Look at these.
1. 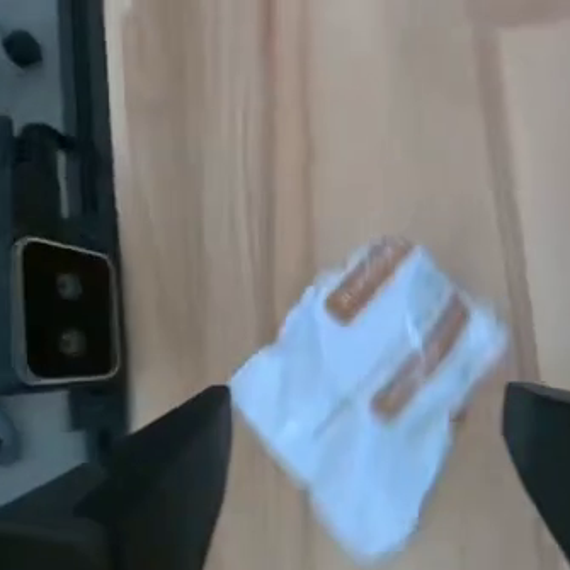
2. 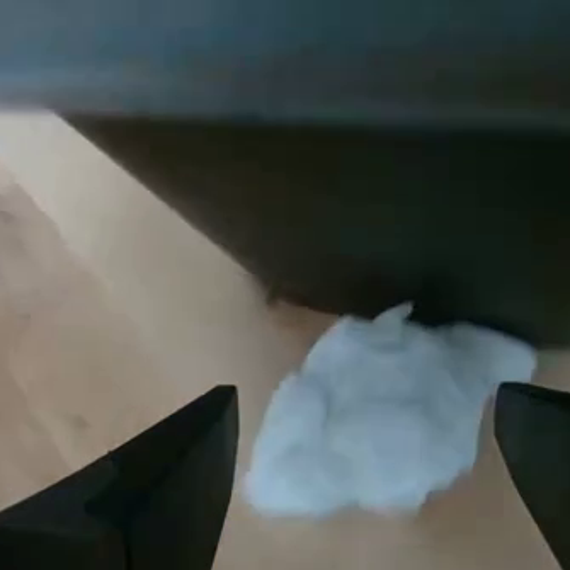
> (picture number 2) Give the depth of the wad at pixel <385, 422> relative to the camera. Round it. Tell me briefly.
Somewhere near 5 inches.
